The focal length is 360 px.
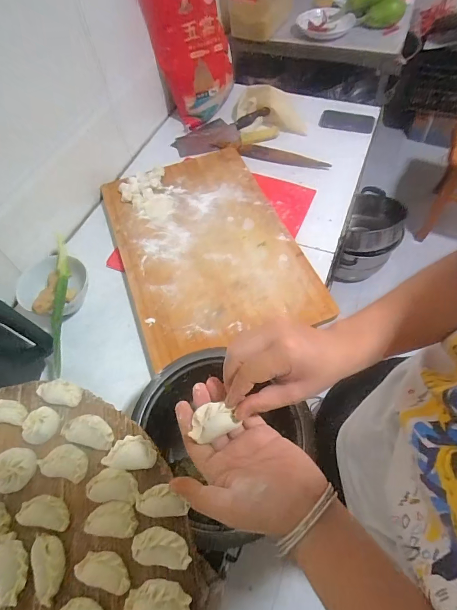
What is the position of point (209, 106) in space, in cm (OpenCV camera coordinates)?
(-5.8, -60.5, 108.6)

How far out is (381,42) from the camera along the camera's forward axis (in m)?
1.256

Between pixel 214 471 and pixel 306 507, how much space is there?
0.079 m

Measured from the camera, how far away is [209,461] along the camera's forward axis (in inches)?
12.01

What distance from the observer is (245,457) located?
12.02 inches

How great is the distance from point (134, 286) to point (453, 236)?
1619mm

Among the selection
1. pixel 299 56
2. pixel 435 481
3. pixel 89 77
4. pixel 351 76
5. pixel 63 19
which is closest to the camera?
pixel 435 481

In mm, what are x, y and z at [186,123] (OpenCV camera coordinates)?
(-131, -563, 1104)

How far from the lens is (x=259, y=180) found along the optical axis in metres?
0.938

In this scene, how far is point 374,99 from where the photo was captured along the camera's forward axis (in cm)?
158.6

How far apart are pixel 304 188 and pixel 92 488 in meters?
0.815

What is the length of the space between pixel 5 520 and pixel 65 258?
0.486 meters

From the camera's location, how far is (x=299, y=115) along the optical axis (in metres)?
1.066

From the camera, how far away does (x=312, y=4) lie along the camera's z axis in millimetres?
1401

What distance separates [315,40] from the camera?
4.166 feet

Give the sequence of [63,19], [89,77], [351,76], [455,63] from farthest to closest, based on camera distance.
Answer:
[455,63] > [351,76] > [89,77] > [63,19]

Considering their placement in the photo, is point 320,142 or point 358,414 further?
point 320,142

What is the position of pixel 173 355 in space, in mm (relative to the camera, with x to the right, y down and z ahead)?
(-100, 91, 651)

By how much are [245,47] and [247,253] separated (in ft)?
3.436

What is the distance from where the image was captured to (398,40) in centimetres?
125.1

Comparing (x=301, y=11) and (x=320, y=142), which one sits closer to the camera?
(x=320, y=142)

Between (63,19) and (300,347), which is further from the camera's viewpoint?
(63,19)

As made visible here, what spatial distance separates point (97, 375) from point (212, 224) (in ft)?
1.376
